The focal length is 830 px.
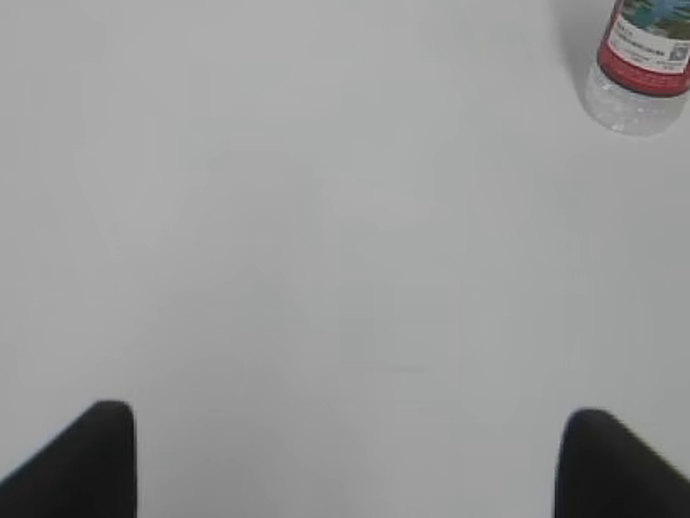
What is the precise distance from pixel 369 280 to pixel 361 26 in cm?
24.0

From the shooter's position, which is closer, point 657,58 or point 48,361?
point 48,361

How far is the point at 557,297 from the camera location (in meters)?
0.442

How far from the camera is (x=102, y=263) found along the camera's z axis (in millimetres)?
440

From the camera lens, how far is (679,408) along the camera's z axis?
40.1 cm

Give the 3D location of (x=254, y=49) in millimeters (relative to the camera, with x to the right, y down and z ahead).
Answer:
(-63, -146, 575)

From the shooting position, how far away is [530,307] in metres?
0.436

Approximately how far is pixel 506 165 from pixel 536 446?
0.623 ft

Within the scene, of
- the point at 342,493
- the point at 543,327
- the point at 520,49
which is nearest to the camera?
the point at 342,493

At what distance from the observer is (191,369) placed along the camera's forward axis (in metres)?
0.401

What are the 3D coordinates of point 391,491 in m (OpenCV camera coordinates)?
(0.020, 0.101, 0.366)

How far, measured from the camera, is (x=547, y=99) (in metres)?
0.555

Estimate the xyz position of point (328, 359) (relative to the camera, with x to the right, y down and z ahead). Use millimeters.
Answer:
(-8, 49, 409)

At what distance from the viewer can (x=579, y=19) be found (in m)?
0.622

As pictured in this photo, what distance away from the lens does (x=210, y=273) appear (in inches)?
17.32

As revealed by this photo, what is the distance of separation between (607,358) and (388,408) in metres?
0.115

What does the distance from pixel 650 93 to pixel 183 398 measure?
13.06 inches

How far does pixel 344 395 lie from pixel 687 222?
232mm

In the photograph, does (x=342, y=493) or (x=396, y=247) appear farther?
(x=396, y=247)

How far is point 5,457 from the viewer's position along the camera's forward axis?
0.367m

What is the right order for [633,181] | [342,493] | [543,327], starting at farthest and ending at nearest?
[633,181] → [543,327] → [342,493]

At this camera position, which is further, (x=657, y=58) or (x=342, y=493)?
(x=657, y=58)

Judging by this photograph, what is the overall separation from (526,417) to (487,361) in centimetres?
3.4
